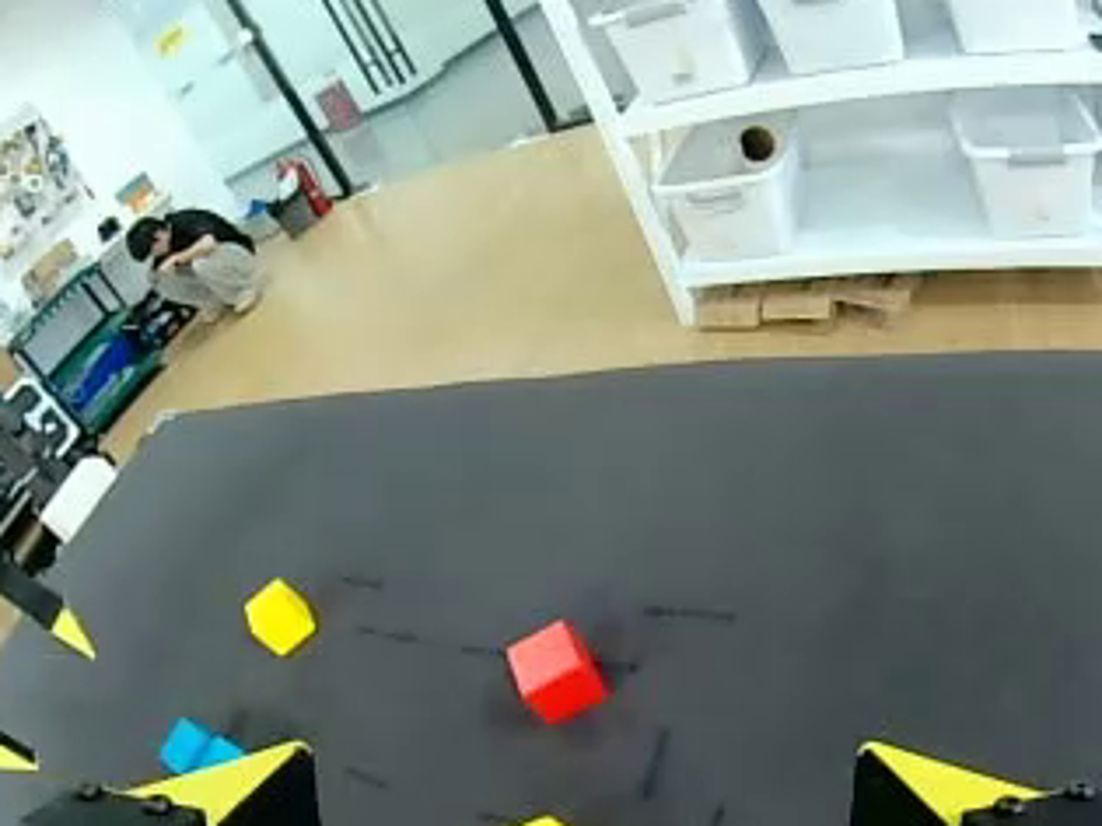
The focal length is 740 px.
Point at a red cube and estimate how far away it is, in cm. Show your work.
Pixel: (554, 670)
Opposite edges: (536, 635), (577, 717)
Size in the image = sqrt((577 - 536)^2 + (717 - 635)^2) = 92 px
Actual size: about 4.2 cm
Depth = focal length * actual size / size in the image = 740 * 4.2 / 92 = 33.8 cm
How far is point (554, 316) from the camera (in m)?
2.137
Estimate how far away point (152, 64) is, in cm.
360.2
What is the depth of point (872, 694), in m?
0.279
